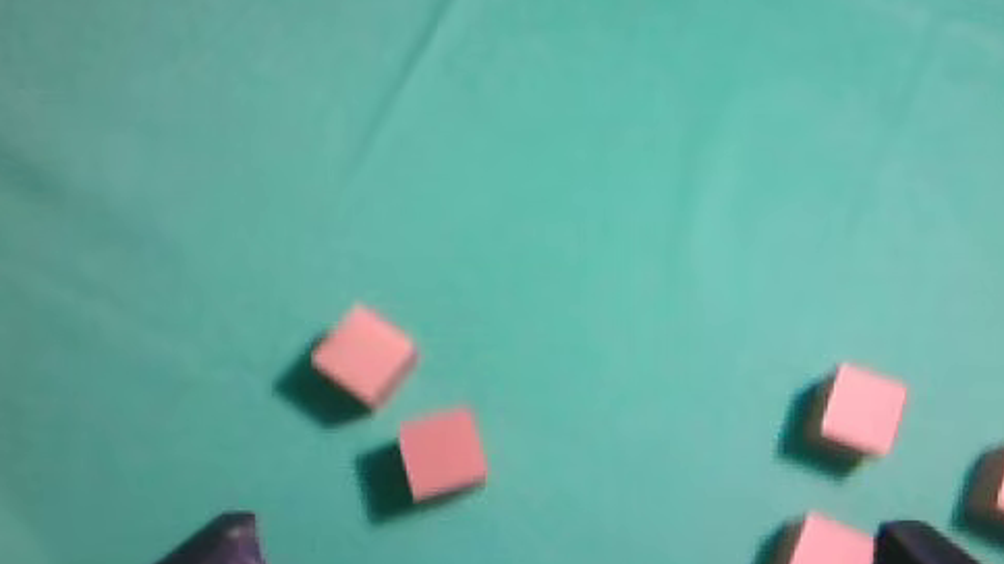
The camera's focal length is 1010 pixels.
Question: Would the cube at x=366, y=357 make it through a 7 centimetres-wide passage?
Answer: Yes.

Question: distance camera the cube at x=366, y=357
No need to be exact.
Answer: ~39 centimetres.

